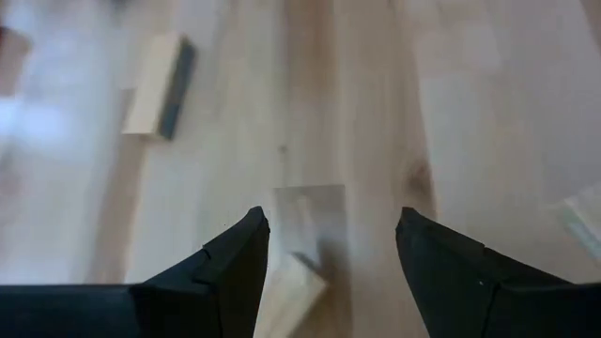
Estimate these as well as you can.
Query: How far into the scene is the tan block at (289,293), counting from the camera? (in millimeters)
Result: Maybe 136 millimeters.
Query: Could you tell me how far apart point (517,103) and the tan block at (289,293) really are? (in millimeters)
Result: About 146 millimeters, straight-line.
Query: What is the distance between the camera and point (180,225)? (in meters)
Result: About 0.176 meters from the camera.
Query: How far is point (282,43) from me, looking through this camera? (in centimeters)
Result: 20.1 centimeters.
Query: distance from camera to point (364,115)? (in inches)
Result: Its depth is about 6.7 inches.
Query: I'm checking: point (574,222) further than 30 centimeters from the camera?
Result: no
